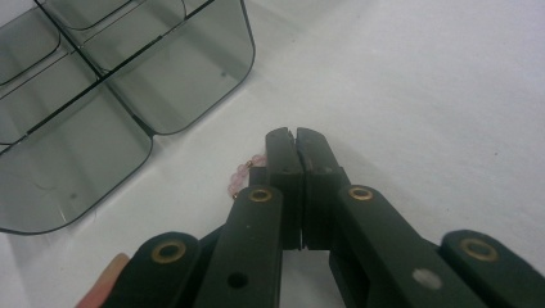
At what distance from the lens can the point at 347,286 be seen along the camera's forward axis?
0.07m

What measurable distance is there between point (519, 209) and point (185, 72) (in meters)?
0.15

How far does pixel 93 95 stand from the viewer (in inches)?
5.89

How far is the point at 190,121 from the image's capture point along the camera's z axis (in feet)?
0.42

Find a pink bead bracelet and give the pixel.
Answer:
(241,175)

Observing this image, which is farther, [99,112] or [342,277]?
[99,112]

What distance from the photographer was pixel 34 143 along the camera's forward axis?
0.14 meters

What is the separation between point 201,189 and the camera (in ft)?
0.38

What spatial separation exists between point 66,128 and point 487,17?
21.3cm

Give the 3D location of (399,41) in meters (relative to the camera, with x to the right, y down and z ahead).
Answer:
(0.061, -0.054, 0.133)

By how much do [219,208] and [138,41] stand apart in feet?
0.39

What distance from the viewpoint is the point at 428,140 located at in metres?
0.11

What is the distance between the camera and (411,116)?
113 millimetres

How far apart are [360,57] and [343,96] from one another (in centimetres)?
2.5

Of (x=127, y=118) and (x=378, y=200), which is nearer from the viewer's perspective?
(x=378, y=200)

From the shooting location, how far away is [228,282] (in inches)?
1.87

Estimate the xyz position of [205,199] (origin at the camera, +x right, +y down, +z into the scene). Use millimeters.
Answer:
(-27, 18, 112)

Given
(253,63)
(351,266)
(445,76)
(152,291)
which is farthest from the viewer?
(253,63)
